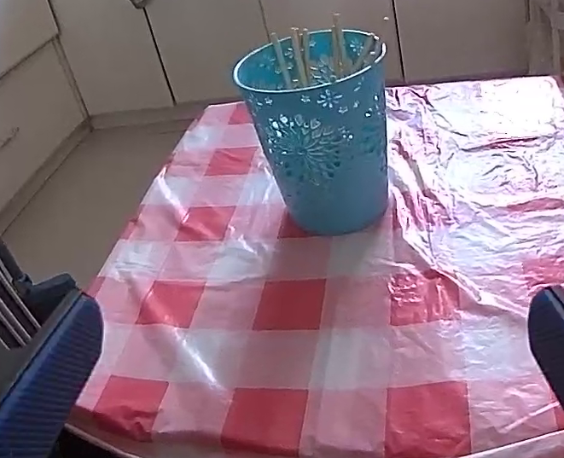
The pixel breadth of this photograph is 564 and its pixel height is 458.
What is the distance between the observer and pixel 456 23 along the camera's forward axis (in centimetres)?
127.3

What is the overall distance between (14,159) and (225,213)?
3.887 ft

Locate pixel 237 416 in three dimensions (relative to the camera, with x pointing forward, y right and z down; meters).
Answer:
(0.357, -0.032, 0.134)

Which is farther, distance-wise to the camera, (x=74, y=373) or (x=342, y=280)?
(x=342, y=280)

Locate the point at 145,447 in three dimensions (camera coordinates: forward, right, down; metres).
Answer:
(0.358, -0.102, 0.164)

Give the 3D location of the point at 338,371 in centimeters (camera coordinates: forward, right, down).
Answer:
(36.9, 3.9, 10.4)

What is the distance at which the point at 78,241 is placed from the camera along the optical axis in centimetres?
133.4

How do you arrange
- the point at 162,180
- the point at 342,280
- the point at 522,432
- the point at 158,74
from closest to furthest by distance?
the point at 522,432 < the point at 342,280 < the point at 162,180 < the point at 158,74

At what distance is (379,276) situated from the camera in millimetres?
435

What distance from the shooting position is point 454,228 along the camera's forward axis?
1.494 feet

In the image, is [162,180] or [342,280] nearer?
[342,280]

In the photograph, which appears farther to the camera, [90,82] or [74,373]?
[90,82]

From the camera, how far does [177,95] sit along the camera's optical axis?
164.6 cm

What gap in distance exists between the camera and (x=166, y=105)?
1676 mm

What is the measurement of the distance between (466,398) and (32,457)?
29.7cm

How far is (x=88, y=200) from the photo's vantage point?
148.3 cm

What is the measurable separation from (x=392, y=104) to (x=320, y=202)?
251mm

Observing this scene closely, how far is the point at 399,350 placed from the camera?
0.37 meters

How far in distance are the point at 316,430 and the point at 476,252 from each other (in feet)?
0.67

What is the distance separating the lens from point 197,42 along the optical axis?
149.4 cm

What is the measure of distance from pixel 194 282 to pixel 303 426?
7.41 inches

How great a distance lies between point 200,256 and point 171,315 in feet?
0.26

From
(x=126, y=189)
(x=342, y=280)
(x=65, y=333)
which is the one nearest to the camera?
(x=65, y=333)
